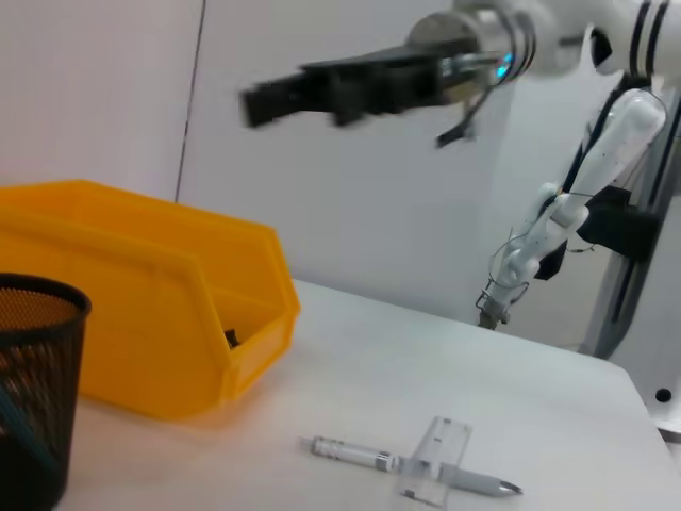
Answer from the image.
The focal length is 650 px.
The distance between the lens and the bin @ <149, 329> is 40.4 centimeters.
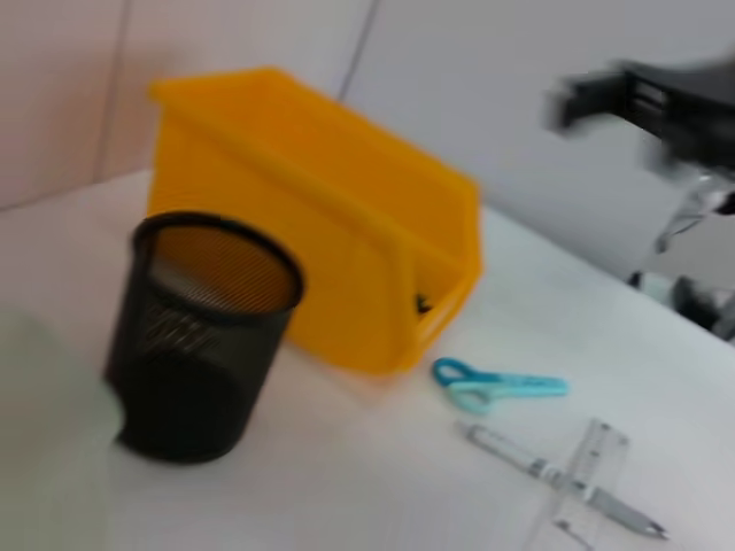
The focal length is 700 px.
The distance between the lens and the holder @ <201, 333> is 30.3 centimeters.
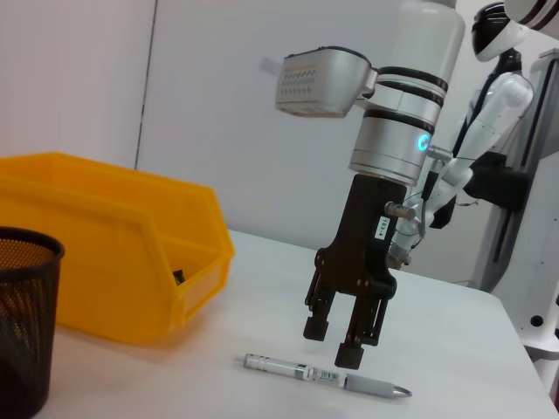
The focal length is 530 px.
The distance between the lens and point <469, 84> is 231.3 centimeters.
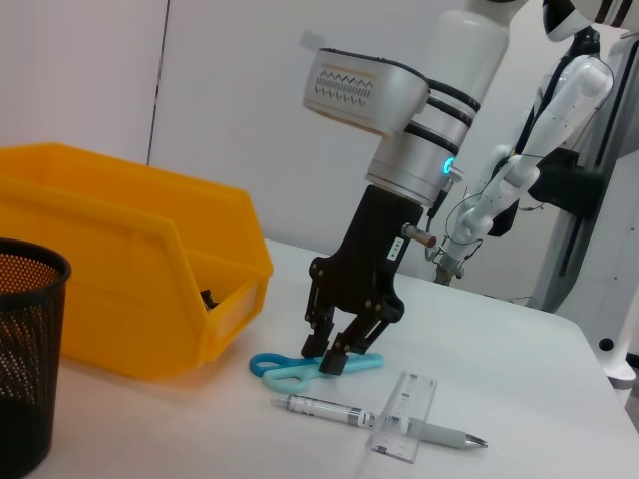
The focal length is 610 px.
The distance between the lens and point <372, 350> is 54.0 centimeters.
